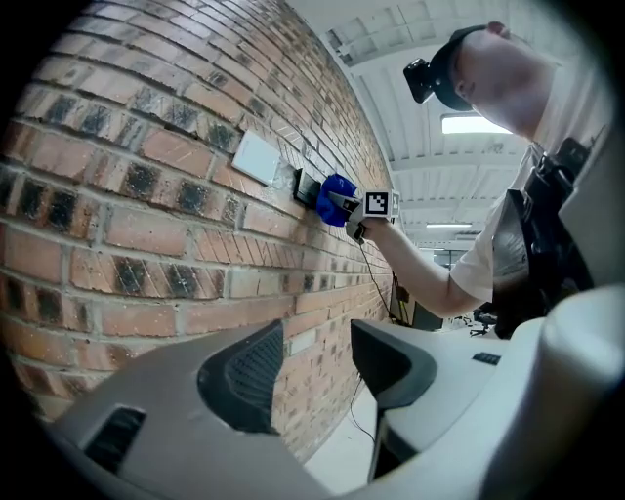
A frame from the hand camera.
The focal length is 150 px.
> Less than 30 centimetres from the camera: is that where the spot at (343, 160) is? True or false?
false
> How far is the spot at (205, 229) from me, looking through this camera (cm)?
about 19.7 centimetres
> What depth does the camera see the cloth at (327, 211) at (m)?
about 0.418 metres
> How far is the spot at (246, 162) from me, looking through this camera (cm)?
about 23.5 centimetres
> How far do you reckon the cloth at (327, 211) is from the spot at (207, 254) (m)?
about 0.321 metres
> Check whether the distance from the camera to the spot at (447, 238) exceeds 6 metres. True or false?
false
